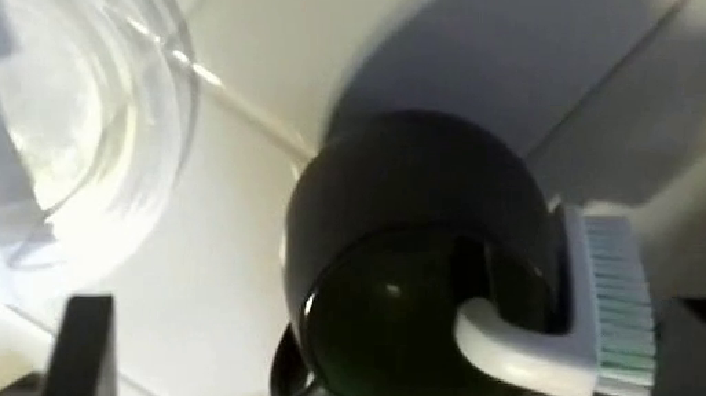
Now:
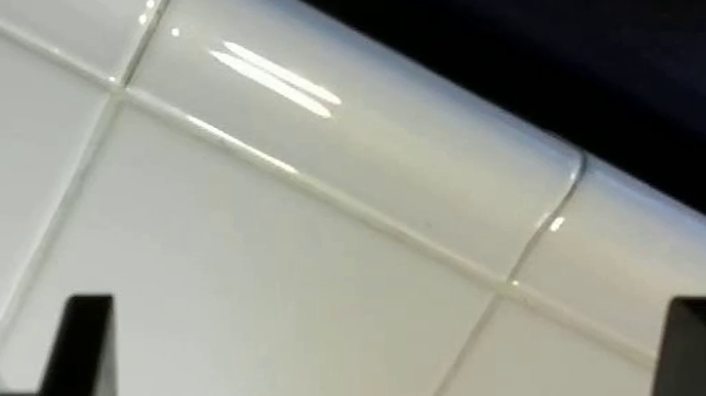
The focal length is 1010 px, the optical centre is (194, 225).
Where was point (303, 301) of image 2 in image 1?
out of view
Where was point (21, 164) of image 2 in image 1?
out of view
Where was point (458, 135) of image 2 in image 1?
out of view
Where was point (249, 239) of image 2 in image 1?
out of view
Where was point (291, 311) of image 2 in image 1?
out of view
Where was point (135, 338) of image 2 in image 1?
out of view
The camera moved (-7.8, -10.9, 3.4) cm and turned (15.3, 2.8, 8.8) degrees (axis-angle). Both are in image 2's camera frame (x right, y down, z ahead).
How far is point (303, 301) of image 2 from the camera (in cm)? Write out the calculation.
In image 1: out of view, so can't triangulate
Depth by eye ≈ 36.1 cm
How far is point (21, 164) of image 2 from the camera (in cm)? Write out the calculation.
In image 1: out of view, so can't triangulate
Depth by eye ≈ 35.0 cm
